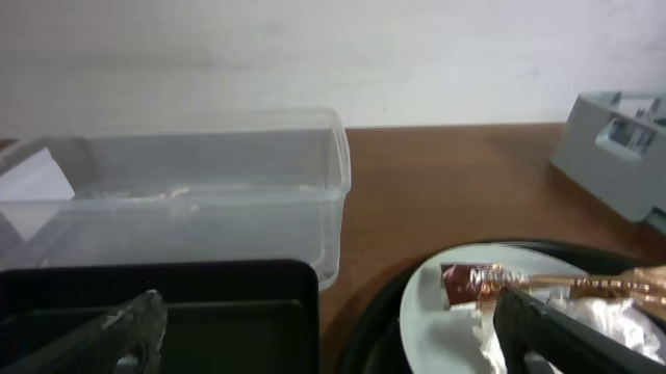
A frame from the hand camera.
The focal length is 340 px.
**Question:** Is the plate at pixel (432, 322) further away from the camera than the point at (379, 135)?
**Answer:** no

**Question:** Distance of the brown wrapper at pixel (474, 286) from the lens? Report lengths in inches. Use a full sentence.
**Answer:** Relative to the camera, the brown wrapper at pixel (474, 286) sits at a depth of 10.3 inches.

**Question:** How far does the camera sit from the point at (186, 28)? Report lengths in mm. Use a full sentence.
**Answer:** The distance from the camera to the point at (186, 28) is 516 millimeters.

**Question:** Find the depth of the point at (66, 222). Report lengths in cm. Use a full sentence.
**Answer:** The point at (66, 222) is at a depth of 26.9 centimeters.

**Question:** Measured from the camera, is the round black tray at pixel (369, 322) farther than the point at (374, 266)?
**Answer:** no

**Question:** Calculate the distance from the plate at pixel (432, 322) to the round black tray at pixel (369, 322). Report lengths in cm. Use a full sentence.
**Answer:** The plate at pixel (432, 322) and the round black tray at pixel (369, 322) are 5.0 centimeters apart.

